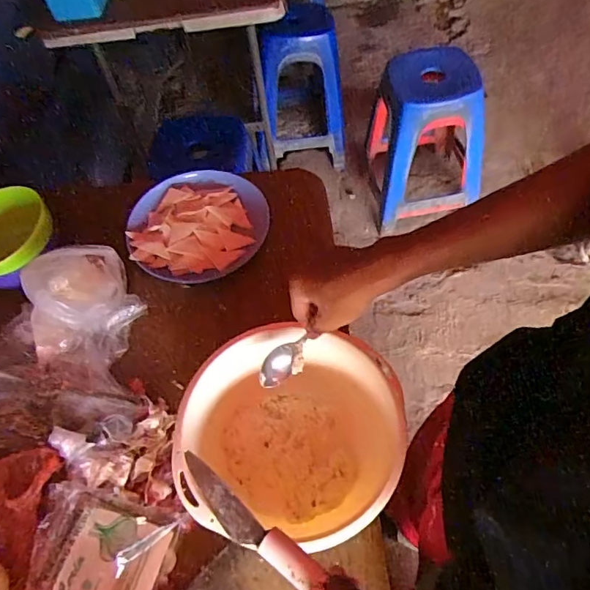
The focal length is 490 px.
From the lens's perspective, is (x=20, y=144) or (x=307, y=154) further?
(x=307, y=154)

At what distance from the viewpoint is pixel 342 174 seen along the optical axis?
1.824 m

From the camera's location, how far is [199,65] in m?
1.483

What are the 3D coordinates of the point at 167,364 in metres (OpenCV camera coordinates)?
(-0.181, 0.099, 0.688)

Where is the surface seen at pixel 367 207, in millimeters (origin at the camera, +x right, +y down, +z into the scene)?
(257, -309, 1714)

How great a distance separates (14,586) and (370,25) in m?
2.525

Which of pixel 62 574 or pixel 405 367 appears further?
pixel 405 367

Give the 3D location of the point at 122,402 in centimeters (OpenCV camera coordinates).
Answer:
(-21.4, 13.4, 60.3)

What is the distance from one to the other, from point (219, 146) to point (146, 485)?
49.56 inches

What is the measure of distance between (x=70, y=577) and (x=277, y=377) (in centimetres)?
30.1

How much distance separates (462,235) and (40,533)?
1.744ft

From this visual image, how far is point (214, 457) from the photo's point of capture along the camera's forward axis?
0.606 m

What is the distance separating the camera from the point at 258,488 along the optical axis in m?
0.582

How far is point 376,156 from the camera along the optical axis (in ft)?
5.943

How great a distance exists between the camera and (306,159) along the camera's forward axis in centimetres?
181.3

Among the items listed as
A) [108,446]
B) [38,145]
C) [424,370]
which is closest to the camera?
[108,446]

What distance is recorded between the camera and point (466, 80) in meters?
1.373

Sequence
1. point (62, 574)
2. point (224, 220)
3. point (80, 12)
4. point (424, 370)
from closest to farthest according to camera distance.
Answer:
1. point (62, 574)
2. point (224, 220)
3. point (80, 12)
4. point (424, 370)

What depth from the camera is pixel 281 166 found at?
5.887ft

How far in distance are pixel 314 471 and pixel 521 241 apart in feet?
1.176

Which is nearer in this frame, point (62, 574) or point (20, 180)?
point (62, 574)

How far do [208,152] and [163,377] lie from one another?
1147 millimetres

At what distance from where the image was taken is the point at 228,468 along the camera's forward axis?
60.1 cm
